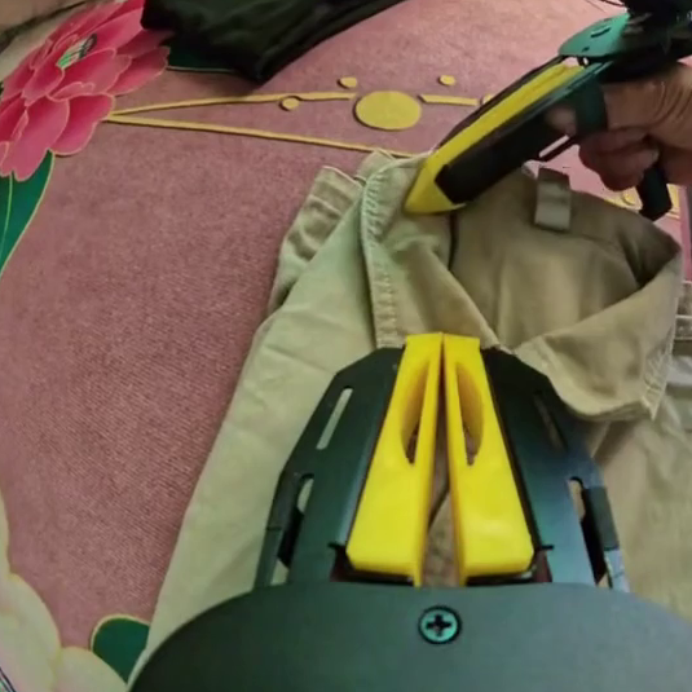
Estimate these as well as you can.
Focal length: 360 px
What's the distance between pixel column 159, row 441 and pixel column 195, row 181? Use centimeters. The vector from pixel column 159, row 441 to pixel column 195, row 181 has a length of 20 cm.
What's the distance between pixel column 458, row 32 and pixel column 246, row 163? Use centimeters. The vector from pixel column 458, row 32 to pixel column 246, row 163 has a length of 29 cm.
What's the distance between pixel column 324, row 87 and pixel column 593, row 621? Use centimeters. The vector from pixel column 324, row 87 to pixel column 593, row 621 has a length of 39 cm.
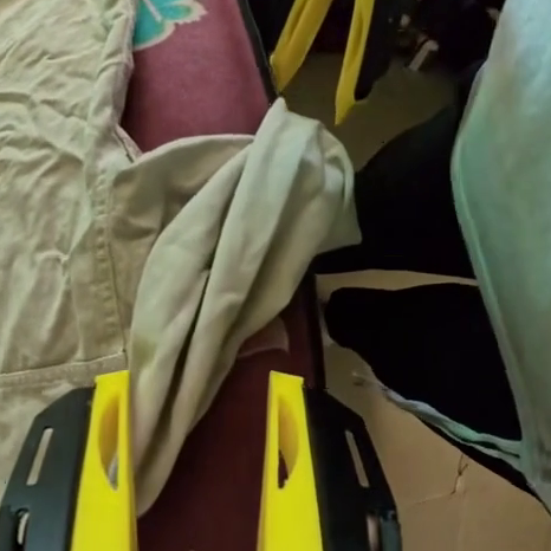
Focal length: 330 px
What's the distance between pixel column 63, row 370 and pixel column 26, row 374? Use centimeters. The vector from pixel column 63, row 370 to pixel column 26, row 374 has a length of 3 cm.
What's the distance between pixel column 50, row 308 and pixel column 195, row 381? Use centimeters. The vector from pixel column 50, row 308 to pixel column 195, row 381 has a length of 12 cm.
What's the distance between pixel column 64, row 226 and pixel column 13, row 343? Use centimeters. The vector from pixel column 64, row 226 to pixel column 13, row 343 has a length of 9 cm.
